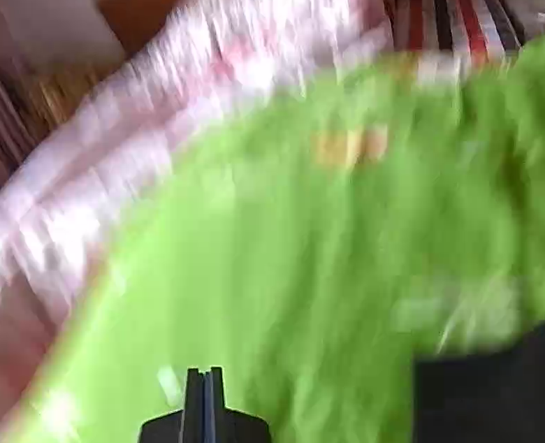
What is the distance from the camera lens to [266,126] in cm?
35.7

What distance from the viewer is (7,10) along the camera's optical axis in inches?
63.48

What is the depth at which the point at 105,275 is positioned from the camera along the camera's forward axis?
32.8cm

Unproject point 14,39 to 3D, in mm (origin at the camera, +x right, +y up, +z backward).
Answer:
(-1187, 930, -1688)

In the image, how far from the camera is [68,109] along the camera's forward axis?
1420 millimetres

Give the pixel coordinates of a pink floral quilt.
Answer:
(70, 181)

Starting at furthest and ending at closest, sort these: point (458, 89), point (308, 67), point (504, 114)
point (308, 67), point (458, 89), point (504, 114)

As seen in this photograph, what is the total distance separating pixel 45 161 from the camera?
866mm

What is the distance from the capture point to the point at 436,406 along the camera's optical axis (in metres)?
0.138

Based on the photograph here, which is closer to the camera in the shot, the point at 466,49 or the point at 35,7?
the point at 466,49

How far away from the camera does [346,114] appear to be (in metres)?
0.311

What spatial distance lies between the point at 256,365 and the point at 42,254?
13.99 inches

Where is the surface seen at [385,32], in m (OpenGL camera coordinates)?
(0.247, 0.401, -0.835)

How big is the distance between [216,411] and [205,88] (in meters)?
0.977

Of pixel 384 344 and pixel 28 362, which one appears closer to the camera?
pixel 384 344

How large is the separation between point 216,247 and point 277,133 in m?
0.122

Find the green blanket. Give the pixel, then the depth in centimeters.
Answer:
[280,272], 21.9 centimeters

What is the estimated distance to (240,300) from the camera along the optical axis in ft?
0.720

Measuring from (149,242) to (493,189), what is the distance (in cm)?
23.0
